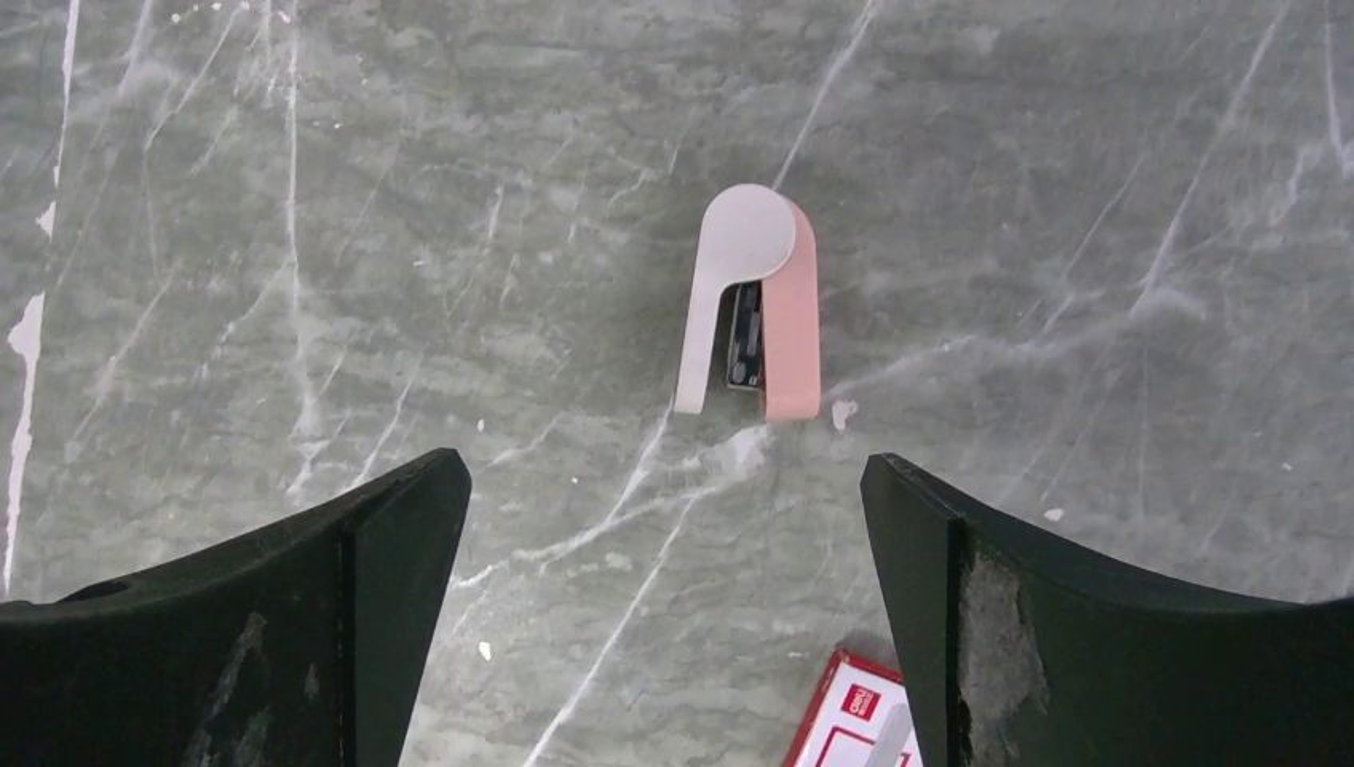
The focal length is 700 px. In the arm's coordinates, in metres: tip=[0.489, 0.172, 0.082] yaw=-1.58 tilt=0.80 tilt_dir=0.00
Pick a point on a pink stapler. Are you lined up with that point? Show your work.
Pink stapler: at (754, 248)
Spot straight below the gripper: (676, 422)
Gap right in the image ≈ 0.023 m
Gap up in the image ≈ 0.052 m
Image right, in the arm's axes = (cos(yaw), sin(yaw)) = (cos(-1.58), sin(-1.58)) = (-0.009, -1.000)
Image up, in the arm's axes = (-sin(yaw), cos(yaw)) = (1.000, -0.009)
Move = gap right · image right + gap up · image up = 0.023 · (-0.009, -1.000) + 0.052 · (1.000, -0.009) = (0.052, -0.023) m
New position = tip + move = (0.489, 0.172) + (0.052, -0.023) = (0.541, 0.149) m
Length of the move = √(0.052² + (-0.023)²) = 0.057 m
Lined up (within 0.02 m)? 0.057 ≥ 0.02, so no
